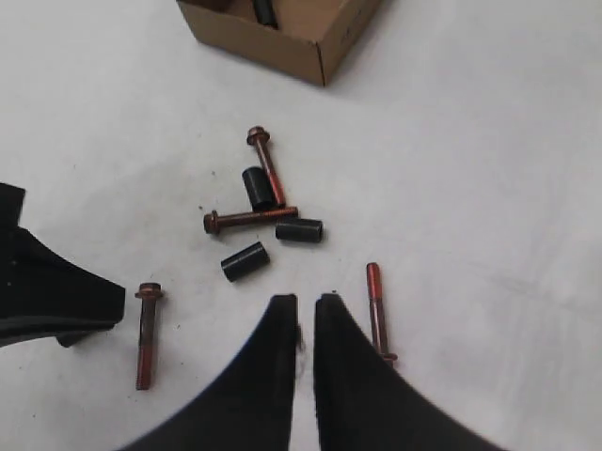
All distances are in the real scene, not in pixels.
how far the point at (324,188) from the point at (268,365)
Use a full sentence.
Answer: A straight line from the point at (324,188) to the point at (268,365) would be 30 centimeters long.
What's the depth to the point at (166,82)? Use a full sentence.
Answer: The camera is separated from the point at (166,82) by 46 centimeters.
The point at (306,65): less than 24 centimeters from camera?
Answer: no
What's the distance to the point at (464,51) from the camera position? Use a full sentence.
Answer: The camera is separated from the point at (464,51) by 41 centimeters.
Which object, the point at (419,340) or the point at (324,188), has more distance to the camera? Use a full sentence.
Answer: Given the point at (419,340) and the point at (324,188), the farther one from the lens is the point at (324,188).
